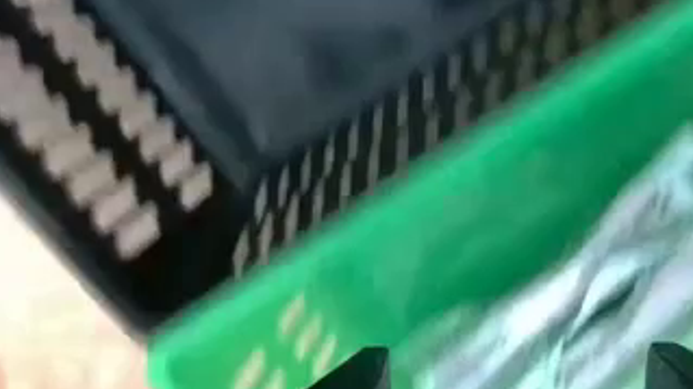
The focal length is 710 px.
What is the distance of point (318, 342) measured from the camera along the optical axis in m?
0.184

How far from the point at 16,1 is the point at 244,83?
0.049m

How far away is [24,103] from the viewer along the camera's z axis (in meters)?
0.149

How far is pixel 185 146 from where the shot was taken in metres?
0.177

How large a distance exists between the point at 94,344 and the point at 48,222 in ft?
0.271

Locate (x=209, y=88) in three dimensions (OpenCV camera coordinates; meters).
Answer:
(-0.032, -0.025, 0.178)

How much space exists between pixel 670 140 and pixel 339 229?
8.8 centimetres

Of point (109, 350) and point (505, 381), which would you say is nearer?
point (505, 381)

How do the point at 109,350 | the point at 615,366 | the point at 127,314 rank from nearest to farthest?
the point at 127,314 < the point at 615,366 < the point at 109,350

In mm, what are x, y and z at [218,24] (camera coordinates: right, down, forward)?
(-29, -39, 174)

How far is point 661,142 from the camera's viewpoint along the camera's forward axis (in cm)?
16.1

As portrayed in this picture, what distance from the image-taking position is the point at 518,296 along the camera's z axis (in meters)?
0.167

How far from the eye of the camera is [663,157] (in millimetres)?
150

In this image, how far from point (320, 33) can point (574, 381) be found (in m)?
0.107

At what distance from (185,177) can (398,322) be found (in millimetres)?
67

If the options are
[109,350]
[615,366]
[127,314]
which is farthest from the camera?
[109,350]

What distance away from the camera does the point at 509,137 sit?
0.116 m

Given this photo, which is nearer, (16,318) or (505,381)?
(505,381)

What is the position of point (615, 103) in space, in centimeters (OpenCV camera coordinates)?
(6.4, -2.2, 16.1)

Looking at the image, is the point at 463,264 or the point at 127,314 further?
the point at 463,264

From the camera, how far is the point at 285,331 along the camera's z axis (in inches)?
6.96

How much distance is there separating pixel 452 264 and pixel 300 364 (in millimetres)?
46

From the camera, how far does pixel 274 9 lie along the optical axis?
0.170m
